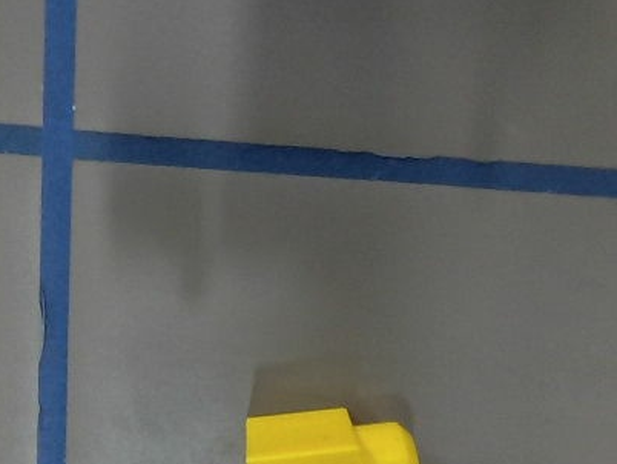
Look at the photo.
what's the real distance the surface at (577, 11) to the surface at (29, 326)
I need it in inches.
Close to 8.3in.

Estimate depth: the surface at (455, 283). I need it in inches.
I'd say 9.8in.

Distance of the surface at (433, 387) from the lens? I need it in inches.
It's about 10.1in away.

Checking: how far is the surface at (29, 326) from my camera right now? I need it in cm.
Estimated at 24.2cm.

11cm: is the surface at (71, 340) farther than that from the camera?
Yes

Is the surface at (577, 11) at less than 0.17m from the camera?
No

